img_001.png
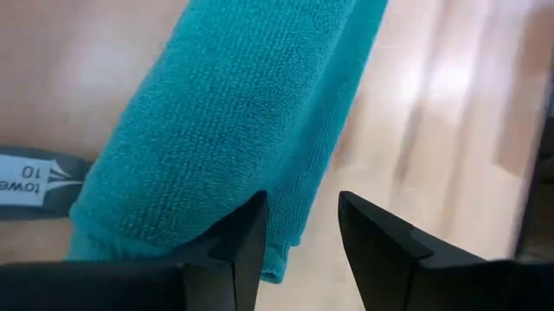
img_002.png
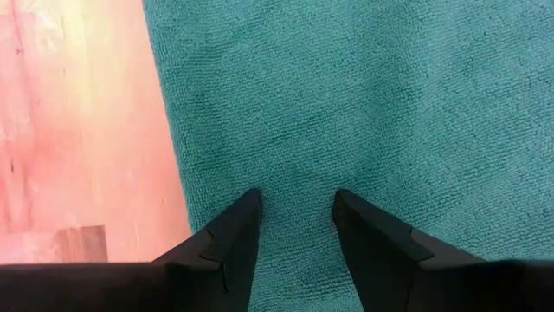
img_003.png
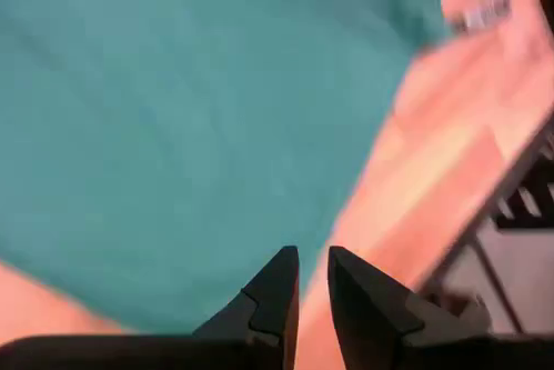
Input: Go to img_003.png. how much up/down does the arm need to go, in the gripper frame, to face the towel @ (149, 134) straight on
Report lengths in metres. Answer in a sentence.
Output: The up/down offset of the towel @ (149, 134) from the tool axis, in the gripper's own frame, is 0.022 meters up.
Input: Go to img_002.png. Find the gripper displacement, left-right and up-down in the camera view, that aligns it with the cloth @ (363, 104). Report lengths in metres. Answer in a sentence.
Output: In the plane perpendicular to the gripper's axis, the tool must move to align with the cloth @ (363, 104) by 0.023 meters right and 0.037 meters up.
